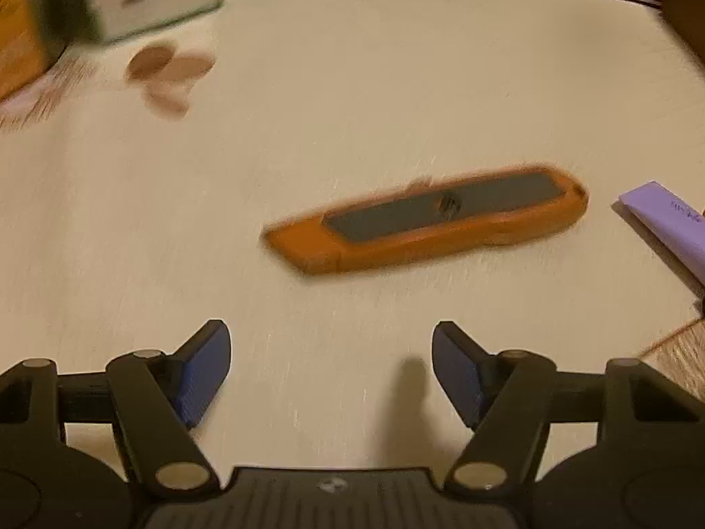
Edge to edge, the orange utility knife seen at (423, 221) spans 3.3 centimetres.
From the look of it, the orange utility knife seen at (423, 221) is 20.4 centimetres from the camera.
